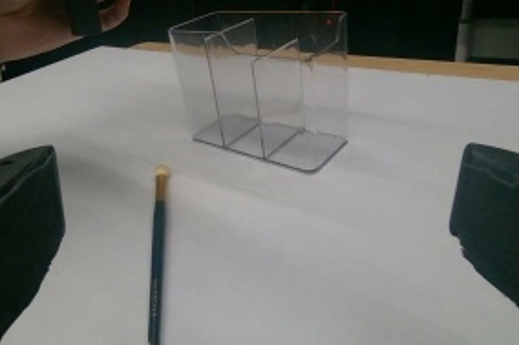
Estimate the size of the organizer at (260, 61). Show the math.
True size ≈ 13.2 cm
Edge pixels: (183, 91), (346, 91)
Size in pixels = 346 - 183 = 163 px
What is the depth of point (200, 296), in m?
0.20
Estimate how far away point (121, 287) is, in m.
0.22
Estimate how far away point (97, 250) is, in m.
0.25
